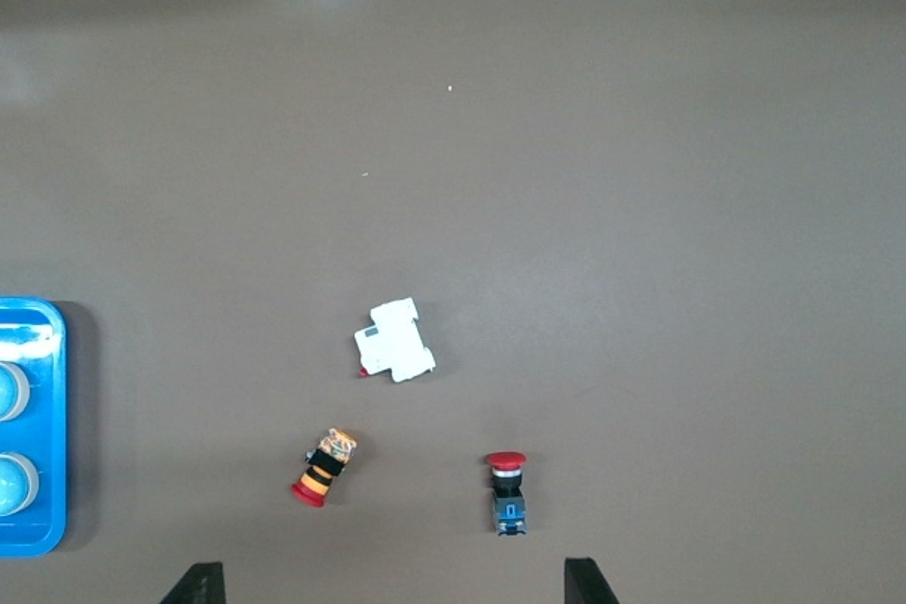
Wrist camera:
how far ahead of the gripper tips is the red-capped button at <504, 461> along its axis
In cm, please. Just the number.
40
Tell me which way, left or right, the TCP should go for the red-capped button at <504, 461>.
right
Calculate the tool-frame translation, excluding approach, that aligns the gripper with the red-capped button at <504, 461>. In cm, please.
right 9 and down 9
